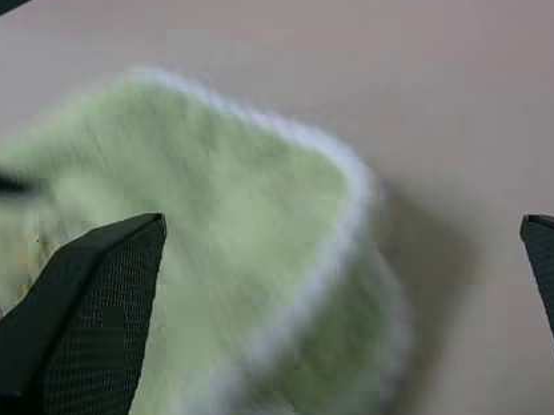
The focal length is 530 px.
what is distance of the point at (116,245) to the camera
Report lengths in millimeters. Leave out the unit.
79
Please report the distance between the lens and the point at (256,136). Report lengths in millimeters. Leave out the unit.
249
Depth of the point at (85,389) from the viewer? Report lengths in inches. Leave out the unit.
2.7
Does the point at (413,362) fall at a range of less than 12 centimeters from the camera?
Nope.
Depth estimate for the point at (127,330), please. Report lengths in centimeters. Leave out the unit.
8.3
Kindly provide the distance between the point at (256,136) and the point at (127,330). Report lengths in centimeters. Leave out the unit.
17.5
